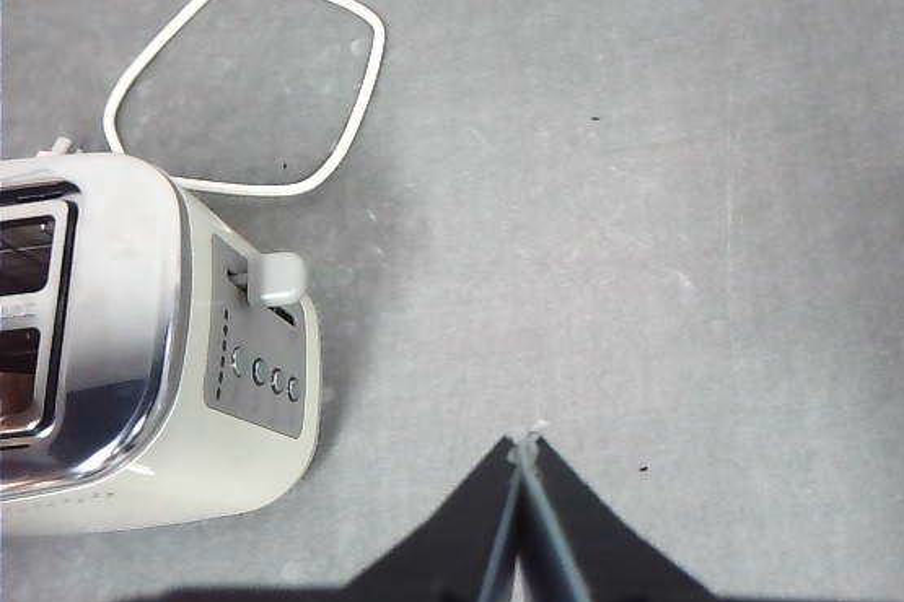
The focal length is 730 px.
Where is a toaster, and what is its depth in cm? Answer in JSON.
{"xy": [149, 362], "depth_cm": 30.0}
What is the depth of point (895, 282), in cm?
46.3
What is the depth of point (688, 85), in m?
0.522
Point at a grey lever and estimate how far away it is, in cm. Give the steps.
Position in the image: (272, 275)
Edge pixels: (230, 279), (307, 279)
Size in pixels = 307 − 230 = 77 px
Actual size ≈ 3.5 cm
Distance = focal length × actual size ÷ size in pixels = 730 × 3.5 ÷ 77 = 33.2 cm
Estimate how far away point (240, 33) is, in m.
0.574
